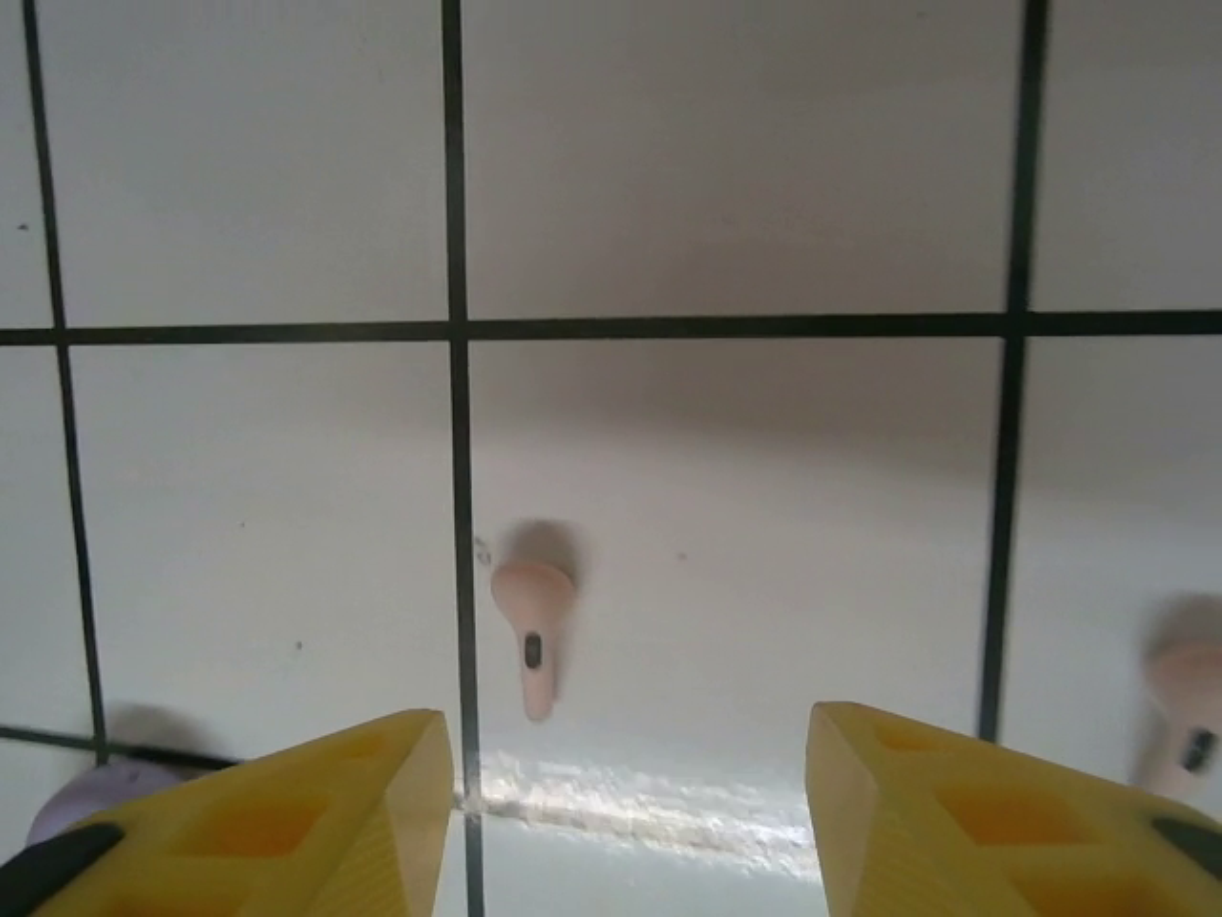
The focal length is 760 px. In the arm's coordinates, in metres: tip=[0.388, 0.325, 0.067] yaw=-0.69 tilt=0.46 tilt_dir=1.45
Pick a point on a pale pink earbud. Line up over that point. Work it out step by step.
Pale pink earbud: pixel (531, 593)
Spot straight below the gripper: (695, 624)
Error right in the image: about -0.029 m
Error up in the image: about 0.007 m
Image right, in the arm's axes = (cos(yaw), sin(yaw)) = (cos(-0.69), sin(-0.69)) = (0.771, -0.637)
Image up, in the arm's axes = (-sin(yaw), cos(yaw)) = (0.637, 0.771)
Move = error right * image right + error up * image up = -0.029 * (0.771, -0.637) + 0.007 * (0.637, 0.771) = (-0.018, 0.024) m
Goal = tip + move = (0.388, 0.325) + (-0.018, 0.024) = (0.370, 0.349) m
Distance to move = sqrt((-0.018)^2 + 0.024^2) = 0.030 m
Lined up before moving (within 0.02 m)? 0.030 >= 0.02, so no
